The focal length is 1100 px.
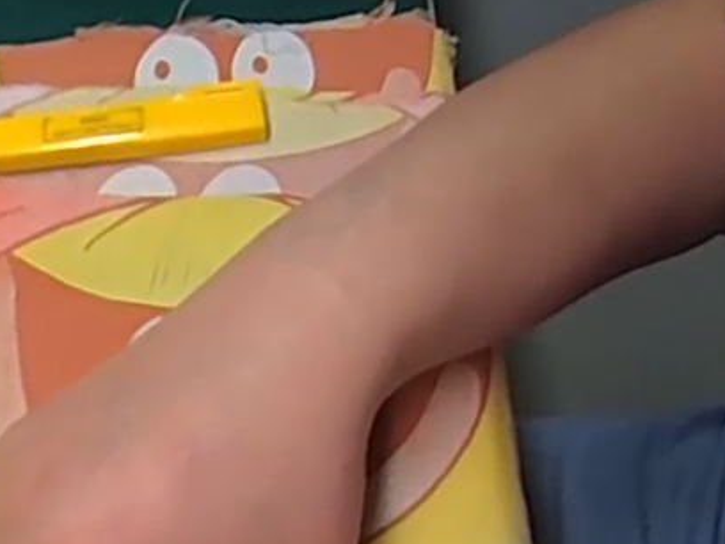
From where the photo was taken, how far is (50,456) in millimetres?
228

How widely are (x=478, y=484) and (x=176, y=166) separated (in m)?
0.134

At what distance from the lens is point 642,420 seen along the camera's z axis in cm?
56.9

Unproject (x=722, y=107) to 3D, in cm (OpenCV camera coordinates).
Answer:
(10.8, -5.0, 33.1)

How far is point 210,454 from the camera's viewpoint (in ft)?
0.727

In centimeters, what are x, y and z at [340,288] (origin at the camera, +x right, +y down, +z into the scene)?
(-0.5, 0.4, 24.8)

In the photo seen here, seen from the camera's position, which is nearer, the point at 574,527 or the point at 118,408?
the point at 118,408

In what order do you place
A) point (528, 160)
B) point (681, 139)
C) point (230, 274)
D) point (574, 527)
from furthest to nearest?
point (574, 527), point (681, 139), point (528, 160), point (230, 274)

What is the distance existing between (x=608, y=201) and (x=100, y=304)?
0.479 feet

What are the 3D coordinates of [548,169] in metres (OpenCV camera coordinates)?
(0.049, -0.027, 0.288)

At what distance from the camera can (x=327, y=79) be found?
36.2cm

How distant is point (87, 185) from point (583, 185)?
0.149 m

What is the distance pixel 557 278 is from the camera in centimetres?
29.7

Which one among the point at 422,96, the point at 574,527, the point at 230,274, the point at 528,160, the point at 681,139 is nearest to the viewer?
the point at 230,274

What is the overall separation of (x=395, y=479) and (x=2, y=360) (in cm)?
11.2

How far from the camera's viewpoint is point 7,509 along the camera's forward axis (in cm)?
22.3

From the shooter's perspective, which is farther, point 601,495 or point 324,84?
point 601,495

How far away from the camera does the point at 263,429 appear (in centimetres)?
22.6

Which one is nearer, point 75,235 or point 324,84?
point 75,235

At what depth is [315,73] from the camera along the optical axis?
14.27 inches

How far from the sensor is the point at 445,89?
36.2 centimetres

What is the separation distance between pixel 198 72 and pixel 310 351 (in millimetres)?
160
